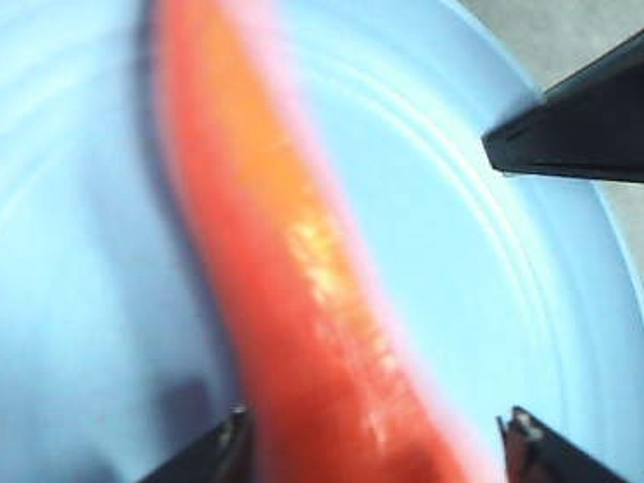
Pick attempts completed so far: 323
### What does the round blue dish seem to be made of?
Plastic

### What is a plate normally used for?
Holding or serving food

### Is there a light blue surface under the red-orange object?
Yes, the red-orange object is over a light blue surface.

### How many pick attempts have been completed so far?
323 pick attempts

### Tell me by how much the point at (605, 242) is farther from the camera than the point at (142, 233).
4.3 centimeters

